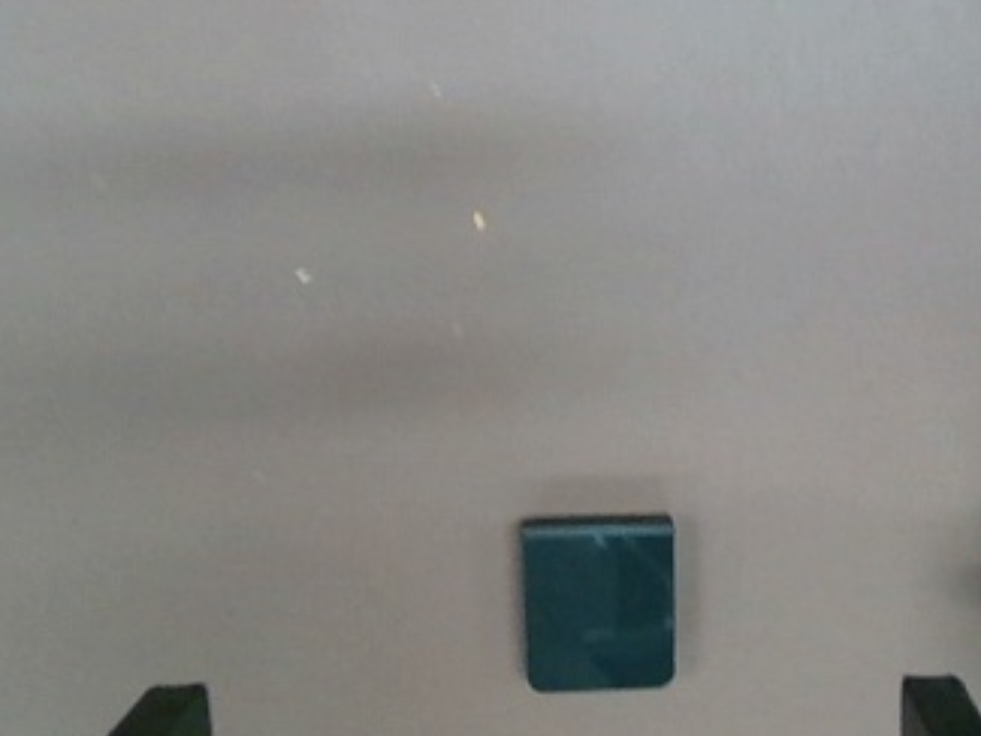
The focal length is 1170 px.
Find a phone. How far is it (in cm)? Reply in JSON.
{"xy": [599, 601], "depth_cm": 54.3}
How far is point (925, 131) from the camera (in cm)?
52.0
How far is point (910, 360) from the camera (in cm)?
54.1
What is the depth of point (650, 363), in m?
0.54
